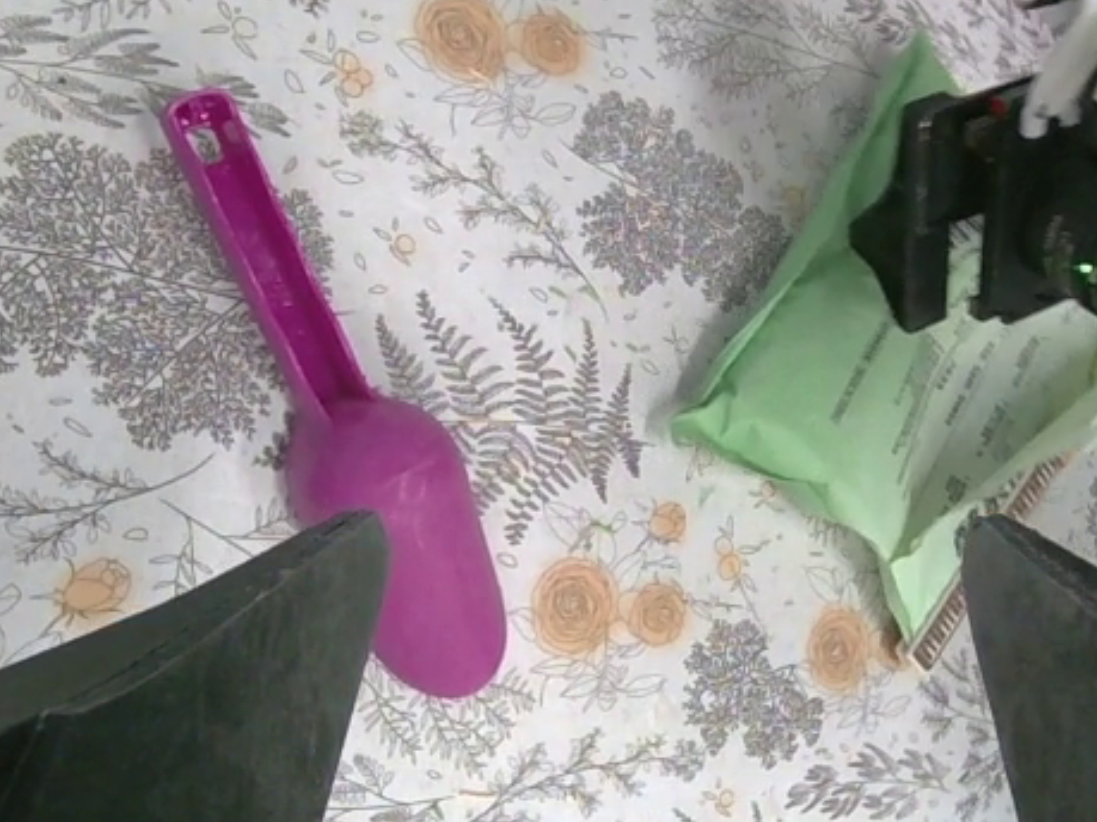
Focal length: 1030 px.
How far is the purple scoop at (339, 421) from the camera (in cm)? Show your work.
True span ≈ 22.2 cm
Opposite edges: (162, 125), (492, 677)
Span in pixels = sqrt((492 - 162)^2 + (677 - 125)^2) = 643 px
Depth = focal length * true span / span in pixels = 1030 * 22.2 / 643 = 35.6 cm
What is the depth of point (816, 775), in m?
0.484
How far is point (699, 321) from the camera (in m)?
0.470
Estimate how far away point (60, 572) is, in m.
0.321
